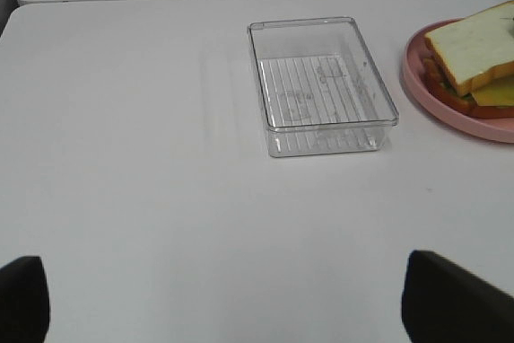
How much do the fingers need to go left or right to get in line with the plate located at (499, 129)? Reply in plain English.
Around 11.2 inches right.

